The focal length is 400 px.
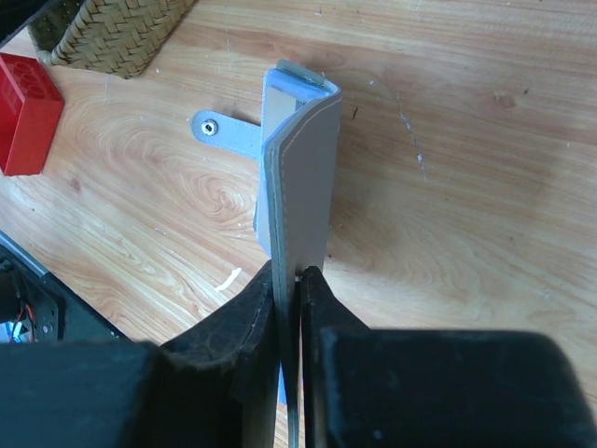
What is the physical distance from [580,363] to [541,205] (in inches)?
2.71

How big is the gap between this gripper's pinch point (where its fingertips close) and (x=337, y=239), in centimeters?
8.1

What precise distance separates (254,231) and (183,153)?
0.084m

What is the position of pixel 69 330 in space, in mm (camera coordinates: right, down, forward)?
(-248, 116, 437)

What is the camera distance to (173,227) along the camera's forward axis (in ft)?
1.017

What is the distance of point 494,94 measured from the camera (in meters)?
0.169

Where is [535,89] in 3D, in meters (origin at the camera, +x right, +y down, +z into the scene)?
(0.097, -0.055, 0.160)

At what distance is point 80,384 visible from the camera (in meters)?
0.032

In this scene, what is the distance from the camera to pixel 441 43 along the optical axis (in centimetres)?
17.8

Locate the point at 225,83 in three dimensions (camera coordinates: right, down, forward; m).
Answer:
(-0.047, -0.090, 0.257)

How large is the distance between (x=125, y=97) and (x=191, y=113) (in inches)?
3.13

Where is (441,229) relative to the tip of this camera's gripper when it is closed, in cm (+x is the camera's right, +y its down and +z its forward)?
(7.1, -1.5, 4.2)

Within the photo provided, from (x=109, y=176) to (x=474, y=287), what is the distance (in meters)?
0.305

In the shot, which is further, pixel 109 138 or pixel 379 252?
pixel 109 138

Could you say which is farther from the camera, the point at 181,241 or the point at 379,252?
the point at 181,241

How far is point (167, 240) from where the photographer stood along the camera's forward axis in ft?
1.039

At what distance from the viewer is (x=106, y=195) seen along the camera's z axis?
0.357 meters

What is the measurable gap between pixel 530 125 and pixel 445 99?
0.124ft

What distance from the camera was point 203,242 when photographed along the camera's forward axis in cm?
29.2

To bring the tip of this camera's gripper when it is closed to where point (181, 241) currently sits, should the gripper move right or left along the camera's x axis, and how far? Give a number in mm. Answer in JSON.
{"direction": "left", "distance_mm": 87}

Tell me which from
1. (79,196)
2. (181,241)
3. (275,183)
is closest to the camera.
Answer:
(275,183)

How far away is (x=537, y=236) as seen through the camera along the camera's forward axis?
0.168 metres

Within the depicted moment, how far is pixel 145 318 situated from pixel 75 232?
0.127 m

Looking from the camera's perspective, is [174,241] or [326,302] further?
[174,241]

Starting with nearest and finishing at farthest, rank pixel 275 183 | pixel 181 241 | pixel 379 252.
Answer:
pixel 275 183, pixel 379 252, pixel 181 241

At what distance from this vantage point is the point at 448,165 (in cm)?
18.5

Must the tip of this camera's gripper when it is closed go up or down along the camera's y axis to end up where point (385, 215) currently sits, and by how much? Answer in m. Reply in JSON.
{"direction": "up", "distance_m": 0.022}
